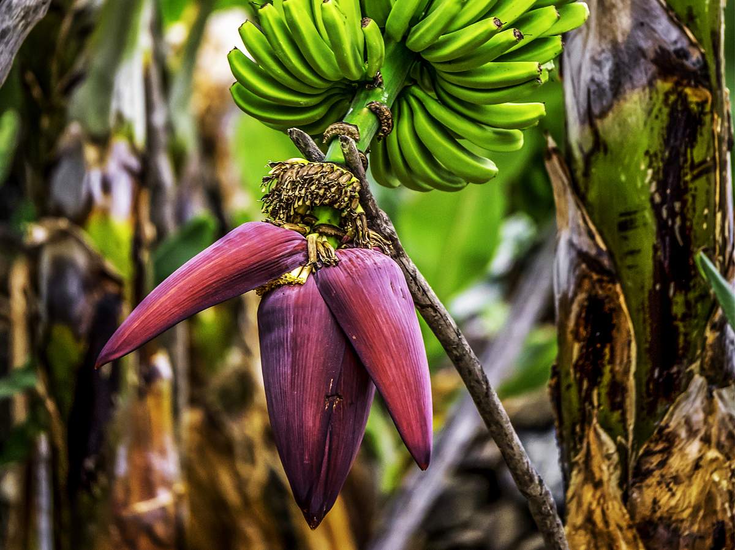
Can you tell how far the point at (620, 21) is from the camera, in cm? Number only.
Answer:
117.8
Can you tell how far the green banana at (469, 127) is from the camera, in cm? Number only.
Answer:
109.2
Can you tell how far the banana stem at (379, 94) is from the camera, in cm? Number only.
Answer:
100.2
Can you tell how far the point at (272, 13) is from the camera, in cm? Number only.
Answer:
101.6
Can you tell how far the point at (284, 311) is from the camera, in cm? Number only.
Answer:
87.1
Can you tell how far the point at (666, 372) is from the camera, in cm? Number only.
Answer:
116.0
